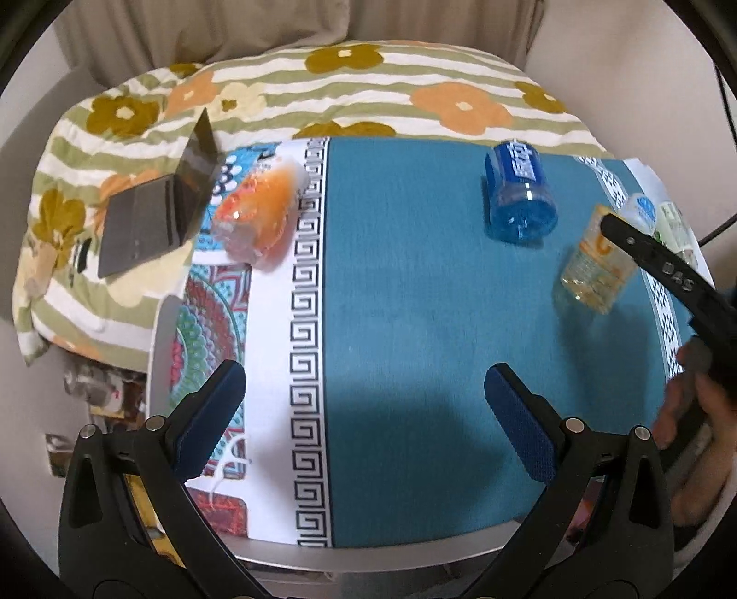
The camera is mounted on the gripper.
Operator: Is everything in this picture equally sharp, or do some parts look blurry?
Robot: Some parts look blurry, such as the orange item on the left side of the table.
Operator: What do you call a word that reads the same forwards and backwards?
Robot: It is called a palindrome, and "level" is an example.
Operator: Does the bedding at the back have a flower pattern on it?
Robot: Yes, it has large flowers.
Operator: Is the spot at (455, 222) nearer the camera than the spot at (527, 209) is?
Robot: No.
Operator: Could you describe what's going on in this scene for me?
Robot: A wrist or hand-held camera looks down at a table with a teal and white patterned covering, with two dark gripper fingers reaching in from the bottom. A few items, including a blue container and a see-through yellowish one, sit on the table, and a hand is visible at the right holding a dark object. Behind the table is striped, flowery bedding in front of beige curtains.
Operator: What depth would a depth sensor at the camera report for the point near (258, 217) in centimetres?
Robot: Approximately 19.7 centimeters.
